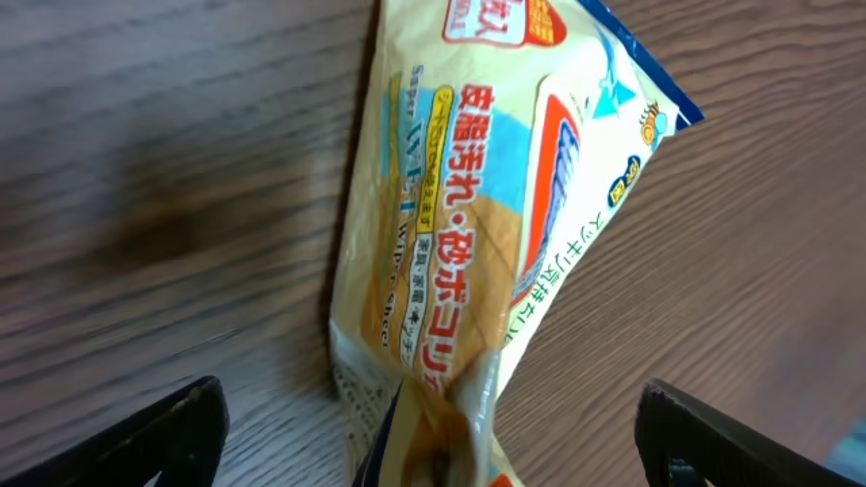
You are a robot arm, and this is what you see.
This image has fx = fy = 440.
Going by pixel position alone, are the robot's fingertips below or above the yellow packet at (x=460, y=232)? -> below
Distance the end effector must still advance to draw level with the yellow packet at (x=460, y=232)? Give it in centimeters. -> 1.2 centimeters
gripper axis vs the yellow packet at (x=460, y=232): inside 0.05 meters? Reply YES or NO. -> YES
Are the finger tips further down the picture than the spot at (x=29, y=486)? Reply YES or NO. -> NO
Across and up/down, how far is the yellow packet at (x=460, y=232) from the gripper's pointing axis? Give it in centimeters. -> 0.7 centimeters to the right, then 3.5 centimeters up
